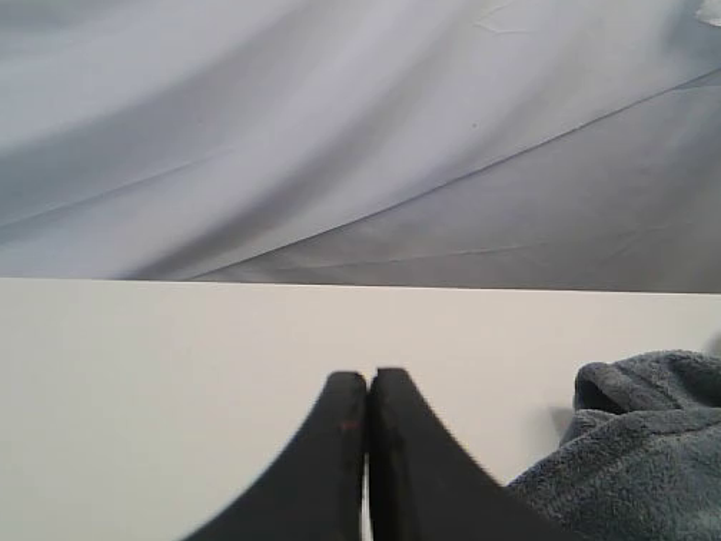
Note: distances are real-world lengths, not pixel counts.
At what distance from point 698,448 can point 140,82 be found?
58.0 centimetres

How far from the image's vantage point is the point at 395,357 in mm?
377

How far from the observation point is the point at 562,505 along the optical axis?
0.237 m

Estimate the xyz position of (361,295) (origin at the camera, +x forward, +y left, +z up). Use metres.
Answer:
(0.436, 0.000, -0.016)

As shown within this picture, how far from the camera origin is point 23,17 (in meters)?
0.624

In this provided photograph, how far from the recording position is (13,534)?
0.914 ft

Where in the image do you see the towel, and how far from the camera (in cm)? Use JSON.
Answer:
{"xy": [695, 465], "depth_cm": 22.5}

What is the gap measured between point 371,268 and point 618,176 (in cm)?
28.8

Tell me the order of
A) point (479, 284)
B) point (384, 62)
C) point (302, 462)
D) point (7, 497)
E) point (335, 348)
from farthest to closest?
point (479, 284)
point (384, 62)
point (335, 348)
point (7, 497)
point (302, 462)

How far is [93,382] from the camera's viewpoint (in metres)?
0.360

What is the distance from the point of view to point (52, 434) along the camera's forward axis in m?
0.329

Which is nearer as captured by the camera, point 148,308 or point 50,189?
point 148,308

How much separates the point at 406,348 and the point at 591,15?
1.487 feet

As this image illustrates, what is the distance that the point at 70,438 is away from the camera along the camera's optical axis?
0.327m

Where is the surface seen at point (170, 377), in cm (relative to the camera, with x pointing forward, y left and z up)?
(36.4, 9.7, -5.5)

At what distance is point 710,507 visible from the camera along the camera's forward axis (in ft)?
0.710

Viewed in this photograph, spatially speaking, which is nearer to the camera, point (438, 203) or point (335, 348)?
point (335, 348)

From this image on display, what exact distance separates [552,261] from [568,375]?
476 millimetres
